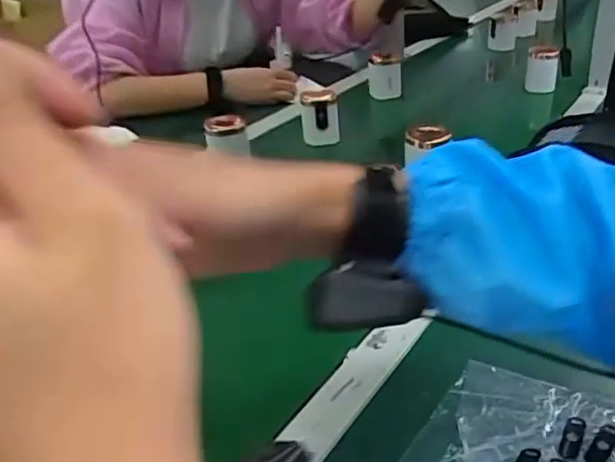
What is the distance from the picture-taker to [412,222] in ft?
1.078

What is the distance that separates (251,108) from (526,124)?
52.9cm

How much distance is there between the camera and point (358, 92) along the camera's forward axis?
1135 mm

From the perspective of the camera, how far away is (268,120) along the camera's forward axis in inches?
39.40

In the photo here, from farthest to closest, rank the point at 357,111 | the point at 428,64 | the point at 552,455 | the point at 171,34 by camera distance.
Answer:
the point at 428,64, the point at 171,34, the point at 357,111, the point at 552,455

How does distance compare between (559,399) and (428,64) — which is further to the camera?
(428,64)

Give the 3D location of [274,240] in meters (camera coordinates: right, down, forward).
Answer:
(-0.016, 0.005, 0.312)

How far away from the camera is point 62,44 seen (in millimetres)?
1057

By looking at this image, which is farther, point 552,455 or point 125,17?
point 125,17

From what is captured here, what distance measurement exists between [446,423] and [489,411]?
0.119ft

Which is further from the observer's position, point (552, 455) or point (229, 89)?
point (229, 89)

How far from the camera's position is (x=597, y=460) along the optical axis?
1.264 feet

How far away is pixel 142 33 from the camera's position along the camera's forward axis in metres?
1.213

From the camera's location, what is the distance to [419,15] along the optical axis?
1.434 metres

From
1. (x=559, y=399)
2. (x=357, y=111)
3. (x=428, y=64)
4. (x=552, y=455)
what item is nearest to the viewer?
(x=552, y=455)

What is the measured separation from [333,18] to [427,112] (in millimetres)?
305

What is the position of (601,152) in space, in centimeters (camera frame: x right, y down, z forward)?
(33.2, -8.9, 63.9)

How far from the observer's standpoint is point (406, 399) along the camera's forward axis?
47.5cm

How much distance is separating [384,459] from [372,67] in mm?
832

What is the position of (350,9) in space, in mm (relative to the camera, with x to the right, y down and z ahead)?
(94, -456, 1248)

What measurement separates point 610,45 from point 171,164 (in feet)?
3.537

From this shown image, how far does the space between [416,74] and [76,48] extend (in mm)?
743

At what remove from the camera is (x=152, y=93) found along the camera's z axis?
1080 mm
